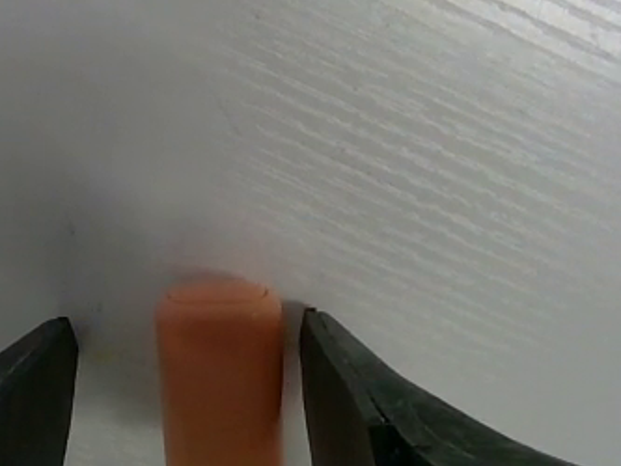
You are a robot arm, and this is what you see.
> Compute the depth of the point at 543,32 in camera coordinates.
5.6 inches.
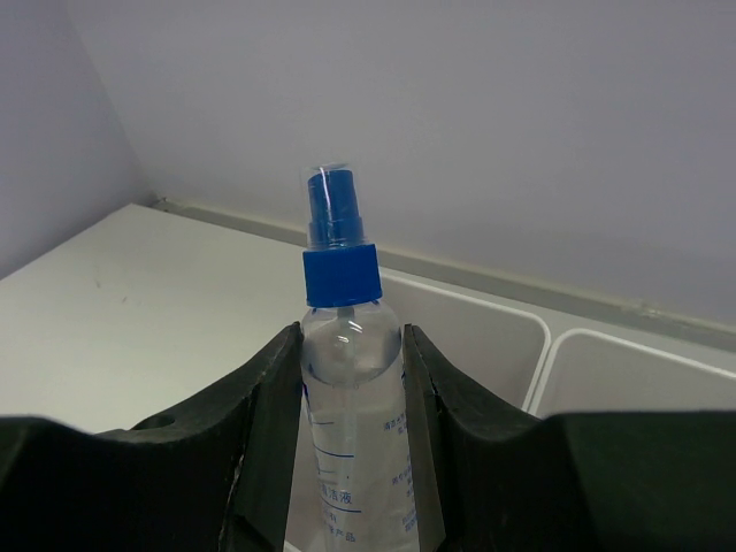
> Compute the depth of the point at 556,485 in camera coordinates.
1.4 inches.
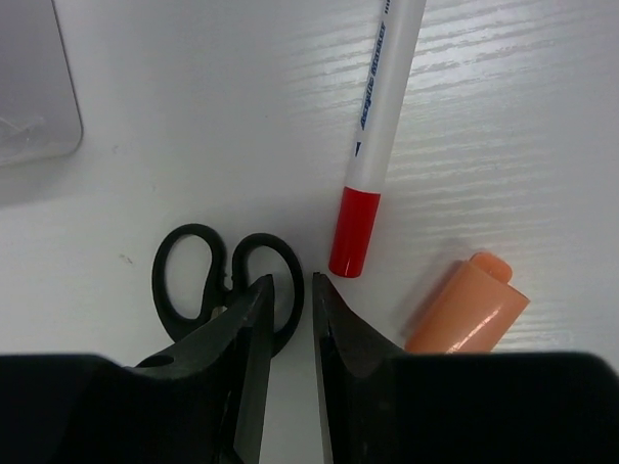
> Compute the depth of the point at 578,76 in camera coordinates.
5.0 inches.
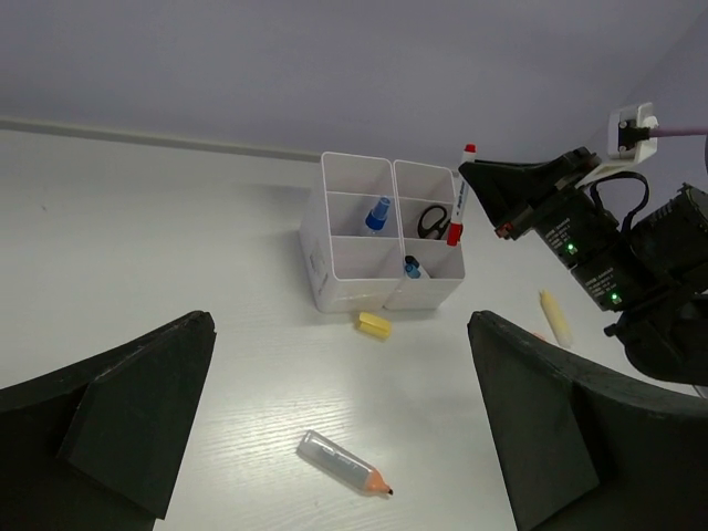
> Compute the depth of the point at 408,219 in camera coordinates.
22.7 inches.
